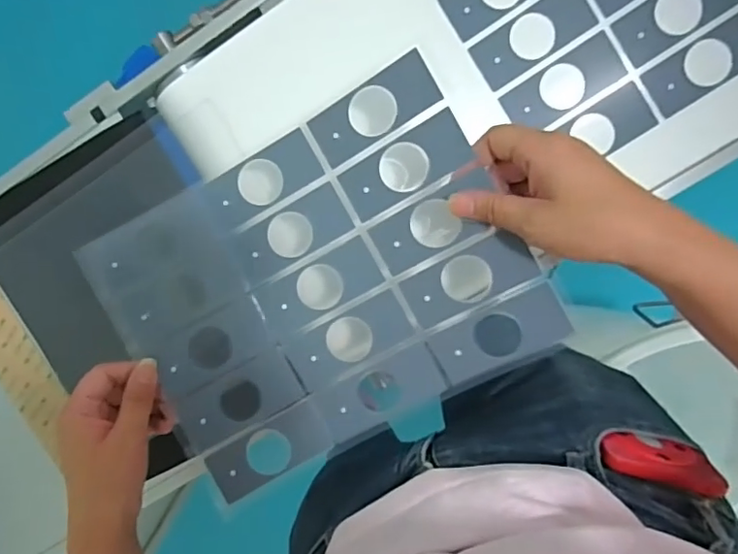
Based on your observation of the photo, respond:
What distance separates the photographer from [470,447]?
1.345ft

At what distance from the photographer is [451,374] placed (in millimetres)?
423

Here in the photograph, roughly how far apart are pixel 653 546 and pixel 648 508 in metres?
0.08

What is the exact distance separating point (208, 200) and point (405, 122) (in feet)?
0.52

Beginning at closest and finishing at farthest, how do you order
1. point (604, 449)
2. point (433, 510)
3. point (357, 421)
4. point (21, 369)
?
point (433, 510) < point (604, 449) < point (357, 421) < point (21, 369)

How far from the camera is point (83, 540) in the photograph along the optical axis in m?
0.35

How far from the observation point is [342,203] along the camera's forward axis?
41.7 centimetres

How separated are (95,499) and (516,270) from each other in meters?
0.33

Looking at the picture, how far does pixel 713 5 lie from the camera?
0.47 metres

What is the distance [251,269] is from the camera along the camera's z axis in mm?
420

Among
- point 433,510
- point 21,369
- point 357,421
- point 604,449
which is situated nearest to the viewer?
point 433,510

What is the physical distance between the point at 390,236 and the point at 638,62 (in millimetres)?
243

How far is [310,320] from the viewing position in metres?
0.43

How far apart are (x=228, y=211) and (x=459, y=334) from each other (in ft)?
0.65

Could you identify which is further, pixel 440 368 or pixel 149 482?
pixel 149 482

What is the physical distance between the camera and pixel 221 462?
0.41 meters

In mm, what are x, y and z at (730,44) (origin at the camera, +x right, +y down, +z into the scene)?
(276, -180, 472)

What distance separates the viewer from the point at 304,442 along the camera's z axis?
428mm

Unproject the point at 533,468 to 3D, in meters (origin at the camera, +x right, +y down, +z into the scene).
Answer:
(0.100, 0.118, 0.354)

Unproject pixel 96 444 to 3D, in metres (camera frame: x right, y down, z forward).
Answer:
(-0.186, 0.115, 0.355)

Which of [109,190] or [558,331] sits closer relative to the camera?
[558,331]

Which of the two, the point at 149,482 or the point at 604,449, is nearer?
the point at 604,449

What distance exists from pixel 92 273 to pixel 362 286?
0.20 meters
